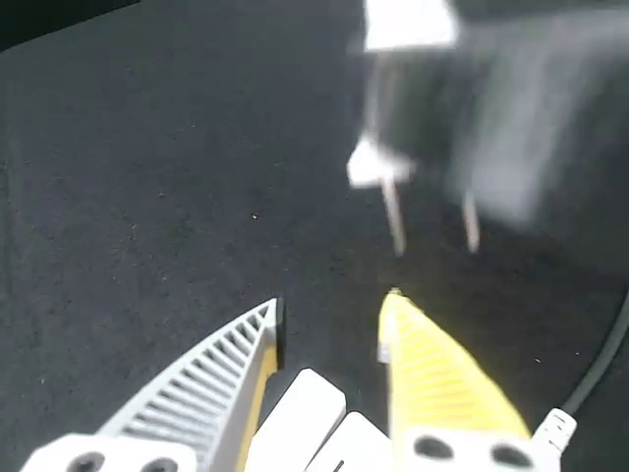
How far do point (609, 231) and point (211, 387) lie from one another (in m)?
0.23

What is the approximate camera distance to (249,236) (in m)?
0.25

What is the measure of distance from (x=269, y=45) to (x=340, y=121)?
9.7 cm

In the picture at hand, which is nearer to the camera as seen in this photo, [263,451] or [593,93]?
[263,451]

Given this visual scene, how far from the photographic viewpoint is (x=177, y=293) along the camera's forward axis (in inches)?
9.35

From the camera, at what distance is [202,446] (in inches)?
3.02

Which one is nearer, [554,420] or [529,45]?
[554,420]

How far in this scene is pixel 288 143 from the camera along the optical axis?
284mm

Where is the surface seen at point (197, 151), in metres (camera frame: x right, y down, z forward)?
(-0.069, -0.051, 0.289)

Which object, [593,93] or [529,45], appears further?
[529,45]

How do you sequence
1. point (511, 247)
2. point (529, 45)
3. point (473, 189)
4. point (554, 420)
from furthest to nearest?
point (529, 45) → point (473, 189) → point (511, 247) → point (554, 420)

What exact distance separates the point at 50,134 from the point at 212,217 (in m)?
0.15

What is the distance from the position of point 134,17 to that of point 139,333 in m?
0.28

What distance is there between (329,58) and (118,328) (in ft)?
0.75

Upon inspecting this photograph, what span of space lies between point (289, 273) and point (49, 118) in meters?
0.22

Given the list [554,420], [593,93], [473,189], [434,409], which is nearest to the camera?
[434,409]

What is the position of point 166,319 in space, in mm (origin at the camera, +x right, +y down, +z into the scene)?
(-71, 45, 231)

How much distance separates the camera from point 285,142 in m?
0.28

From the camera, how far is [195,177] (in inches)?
10.94

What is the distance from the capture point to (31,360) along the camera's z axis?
0.747 ft

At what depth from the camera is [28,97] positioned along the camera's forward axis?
0.34 metres

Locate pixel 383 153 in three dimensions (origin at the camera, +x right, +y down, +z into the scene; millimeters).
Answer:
(49, -47, 272)

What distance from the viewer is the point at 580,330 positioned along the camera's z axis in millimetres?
205
